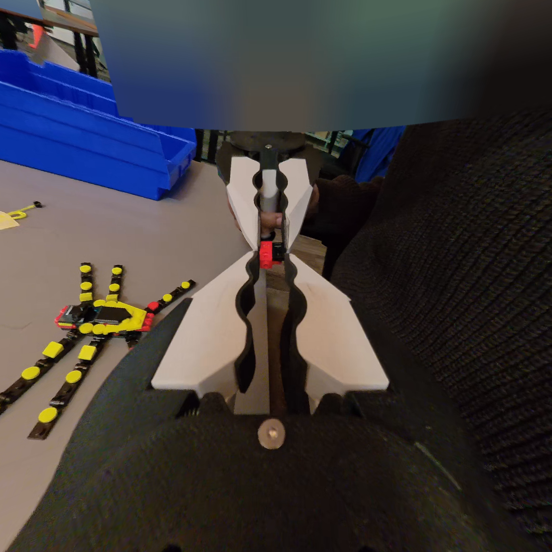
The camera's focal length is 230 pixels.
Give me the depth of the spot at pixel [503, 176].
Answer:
That's 129 mm.
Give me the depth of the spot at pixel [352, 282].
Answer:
That's 248 mm.
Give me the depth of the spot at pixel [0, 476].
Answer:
That's 124 mm.
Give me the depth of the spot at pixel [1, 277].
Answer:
That's 204 mm.
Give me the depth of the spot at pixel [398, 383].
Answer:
That's 65 mm.
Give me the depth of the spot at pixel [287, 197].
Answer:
That's 173 mm.
